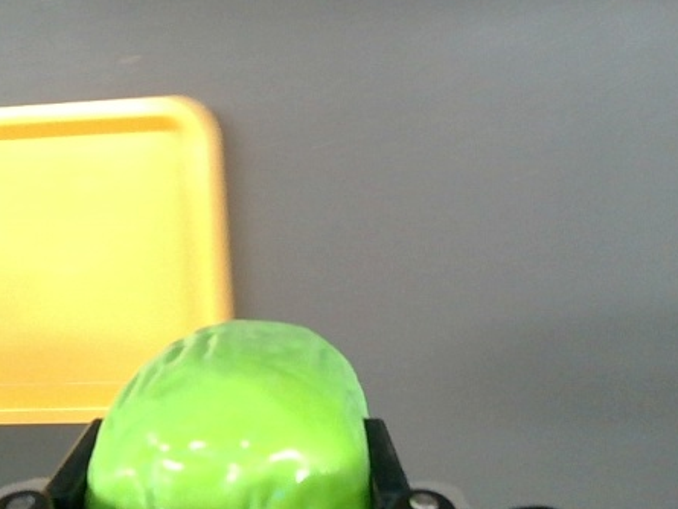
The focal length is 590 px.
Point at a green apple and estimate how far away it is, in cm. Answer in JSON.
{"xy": [232, 464], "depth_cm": 11.3}
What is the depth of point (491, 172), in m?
0.472
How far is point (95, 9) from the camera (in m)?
0.472
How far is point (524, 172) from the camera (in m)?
0.470
